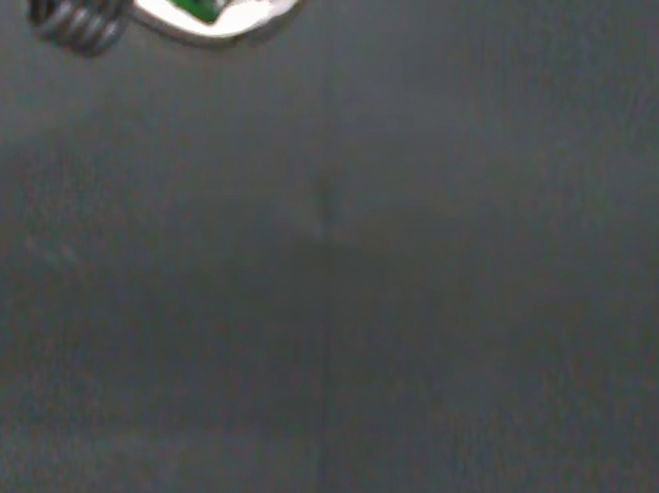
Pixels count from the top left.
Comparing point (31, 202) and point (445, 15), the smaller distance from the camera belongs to point (31, 202).
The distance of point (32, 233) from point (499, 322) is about 18.5 centimetres.
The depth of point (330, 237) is 33.2 centimetres.
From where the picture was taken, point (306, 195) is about 33.7 centimetres away.
